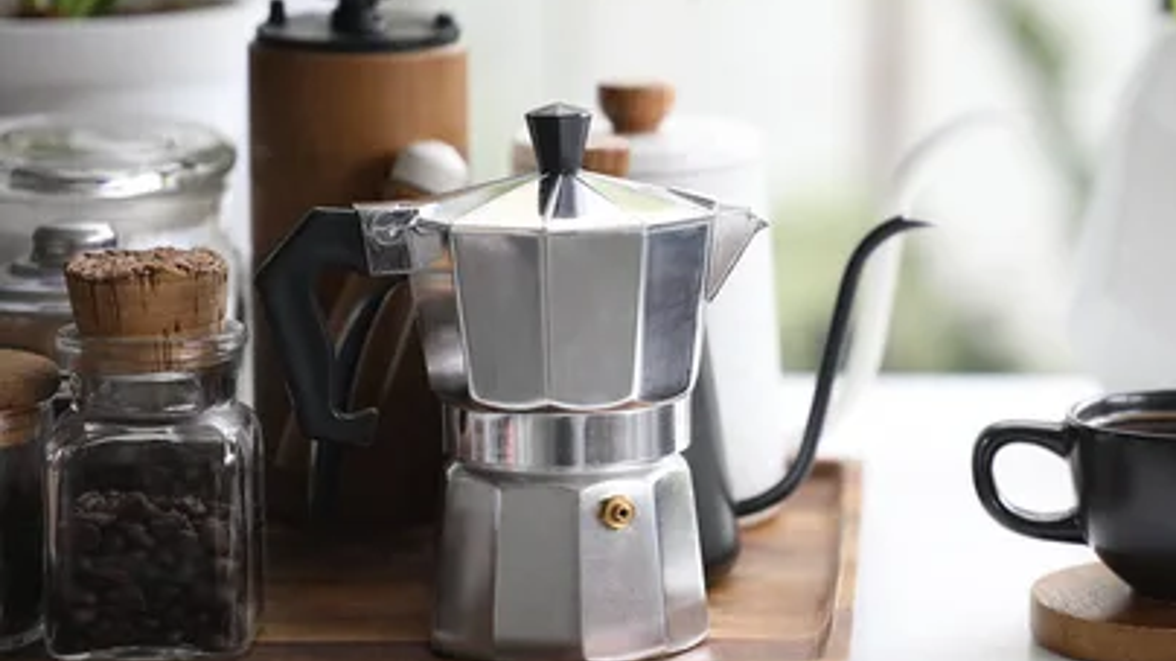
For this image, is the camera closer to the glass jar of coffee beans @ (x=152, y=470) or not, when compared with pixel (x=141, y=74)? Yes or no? Yes.
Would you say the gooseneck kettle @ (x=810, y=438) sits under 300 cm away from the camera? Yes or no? Yes.
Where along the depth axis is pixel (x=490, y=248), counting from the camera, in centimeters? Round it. Around 120 cm.
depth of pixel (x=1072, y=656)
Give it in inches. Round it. Around 50 in.
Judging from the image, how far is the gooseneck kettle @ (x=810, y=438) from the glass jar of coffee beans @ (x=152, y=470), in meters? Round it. Around 0.22 m.
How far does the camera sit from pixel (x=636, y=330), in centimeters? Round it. Around 121 cm.
